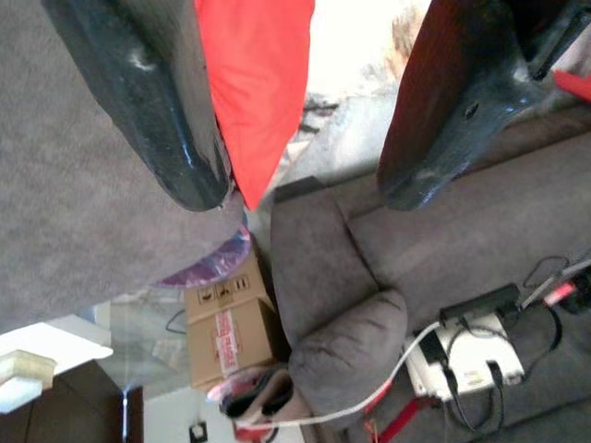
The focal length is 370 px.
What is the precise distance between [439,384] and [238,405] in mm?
537

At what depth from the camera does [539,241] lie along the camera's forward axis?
885 millimetres

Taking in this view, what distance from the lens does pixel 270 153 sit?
0.34 m

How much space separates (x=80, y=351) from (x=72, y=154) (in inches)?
30.09

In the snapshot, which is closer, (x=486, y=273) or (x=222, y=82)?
(x=222, y=82)

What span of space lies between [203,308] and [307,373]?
1.463 feet

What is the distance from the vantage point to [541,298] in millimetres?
1147

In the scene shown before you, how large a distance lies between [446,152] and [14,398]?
995mm

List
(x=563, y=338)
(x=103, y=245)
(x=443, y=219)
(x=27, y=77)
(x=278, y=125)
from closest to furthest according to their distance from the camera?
(x=27, y=77), (x=103, y=245), (x=278, y=125), (x=443, y=219), (x=563, y=338)

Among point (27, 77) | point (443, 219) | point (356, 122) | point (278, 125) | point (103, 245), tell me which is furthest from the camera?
point (356, 122)

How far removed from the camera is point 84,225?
260 millimetres

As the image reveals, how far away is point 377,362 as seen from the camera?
77.1 cm

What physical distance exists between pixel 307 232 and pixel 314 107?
0.32 m

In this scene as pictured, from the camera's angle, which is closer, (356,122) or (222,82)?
(222,82)

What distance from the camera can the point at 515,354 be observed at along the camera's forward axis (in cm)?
100.9

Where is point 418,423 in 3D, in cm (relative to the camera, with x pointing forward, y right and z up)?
(109.4, 36.4, -60.8)

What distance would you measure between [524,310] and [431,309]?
17.57 inches

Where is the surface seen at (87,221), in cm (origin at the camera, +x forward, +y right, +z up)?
(25.9, -15.1, 0.0)

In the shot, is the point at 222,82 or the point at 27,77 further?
the point at 222,82

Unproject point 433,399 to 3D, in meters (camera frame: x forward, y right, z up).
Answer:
(0.997, 0.372, -0.488)

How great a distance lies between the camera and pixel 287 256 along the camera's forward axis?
35.99 inches

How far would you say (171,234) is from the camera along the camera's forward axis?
299mm

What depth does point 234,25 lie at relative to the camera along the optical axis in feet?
0.83
